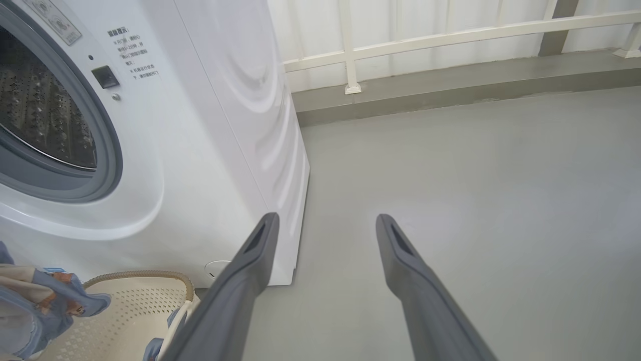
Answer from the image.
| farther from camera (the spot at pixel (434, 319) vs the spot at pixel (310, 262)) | spot at pixel (310, 262) |
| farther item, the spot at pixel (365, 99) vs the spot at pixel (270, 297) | spot at pixel (365, 99) |
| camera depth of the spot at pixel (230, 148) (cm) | 32.2 |
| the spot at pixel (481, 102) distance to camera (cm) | 94.6 |
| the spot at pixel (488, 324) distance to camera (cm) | 39.4 |
